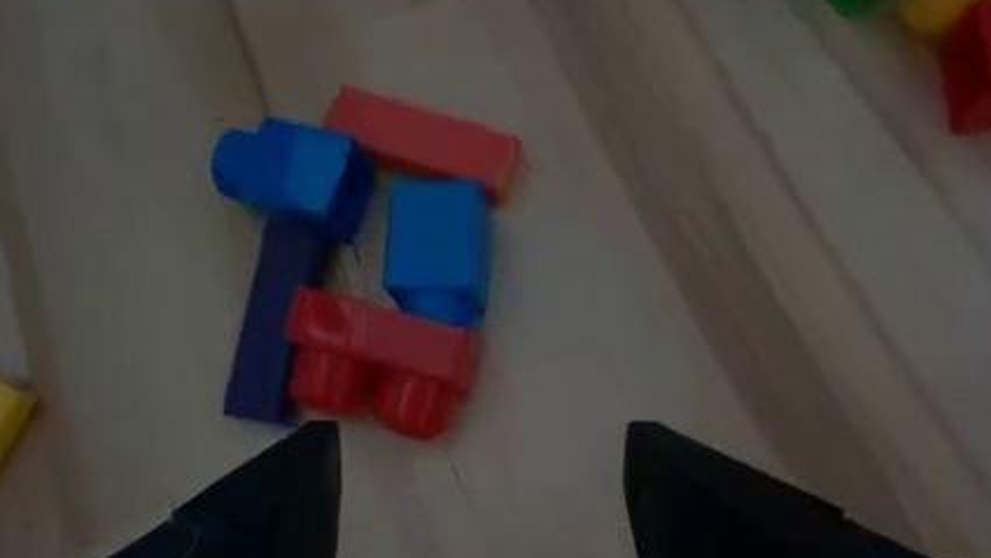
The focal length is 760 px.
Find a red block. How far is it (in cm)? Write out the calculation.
Pixel: (418, 141)
Edge pixels: (330, 112), (514, 171)
Size in pixels = sqrt((514 - 330)^2 + (171 - 112)^2) = 193 px
Actual size ≈ 7.7 cm
Distance from the camera = focal length * actual size / size in pixels = 760 * 7.7 / 193 = 30.3 cm
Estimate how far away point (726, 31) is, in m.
0.29
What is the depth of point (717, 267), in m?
0.27
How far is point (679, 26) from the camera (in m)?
0.29
